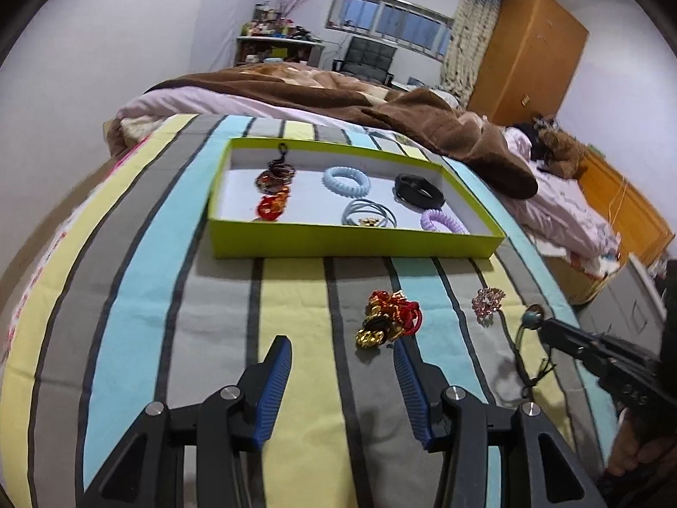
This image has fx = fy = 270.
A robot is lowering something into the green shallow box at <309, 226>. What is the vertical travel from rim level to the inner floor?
About 3.0 cm

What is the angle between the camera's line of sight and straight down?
About 47°

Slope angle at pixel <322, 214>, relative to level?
About 1°

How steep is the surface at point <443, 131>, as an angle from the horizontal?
About 36°

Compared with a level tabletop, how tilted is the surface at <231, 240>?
About 90°

